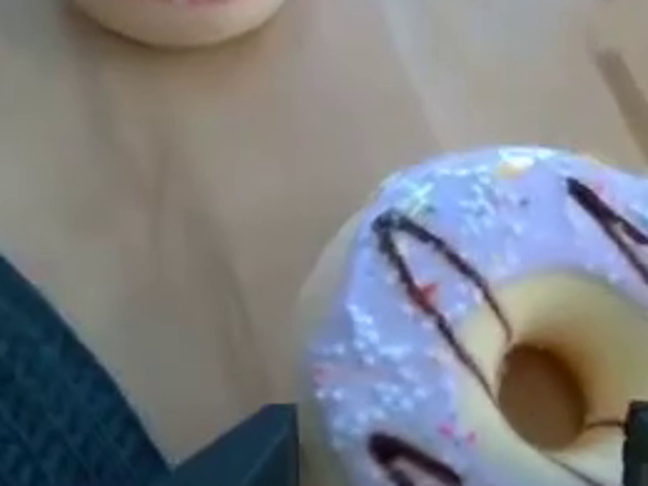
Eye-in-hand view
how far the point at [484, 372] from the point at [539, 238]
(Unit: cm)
2.4

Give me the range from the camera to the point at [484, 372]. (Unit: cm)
10.7

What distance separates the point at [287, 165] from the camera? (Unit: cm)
14.9

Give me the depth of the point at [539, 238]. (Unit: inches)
4.7

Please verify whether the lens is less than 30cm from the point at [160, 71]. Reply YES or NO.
YES

